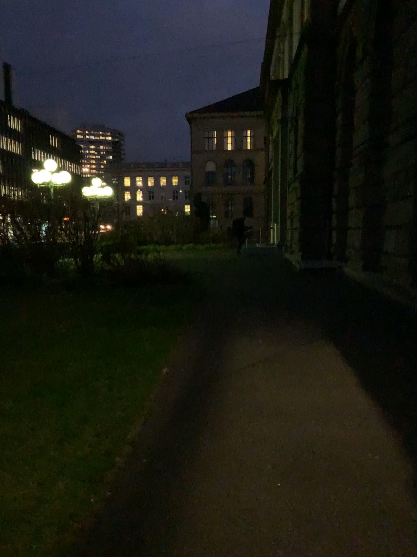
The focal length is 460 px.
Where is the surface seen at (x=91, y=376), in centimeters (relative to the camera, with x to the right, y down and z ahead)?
(-110, 98, 436)

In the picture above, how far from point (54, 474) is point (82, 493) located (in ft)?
0.91

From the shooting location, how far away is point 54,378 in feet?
14.0

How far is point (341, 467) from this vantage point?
273cm

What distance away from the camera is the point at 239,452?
2947 mm

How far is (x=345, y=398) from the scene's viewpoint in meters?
3.76

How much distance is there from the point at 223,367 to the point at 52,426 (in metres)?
1.83

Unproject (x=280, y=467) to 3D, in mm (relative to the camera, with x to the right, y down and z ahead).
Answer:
(434, 1167, 2756)

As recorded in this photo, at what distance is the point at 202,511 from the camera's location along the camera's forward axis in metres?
2.38

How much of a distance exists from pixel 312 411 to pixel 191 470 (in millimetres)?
1192

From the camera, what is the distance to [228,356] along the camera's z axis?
195 inches

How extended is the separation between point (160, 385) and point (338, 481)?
198cm

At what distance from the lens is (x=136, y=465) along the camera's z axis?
282cm

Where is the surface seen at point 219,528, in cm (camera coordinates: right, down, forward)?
(6, 126, 226)

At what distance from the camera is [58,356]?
488 cm

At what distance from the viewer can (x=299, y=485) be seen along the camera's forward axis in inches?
101
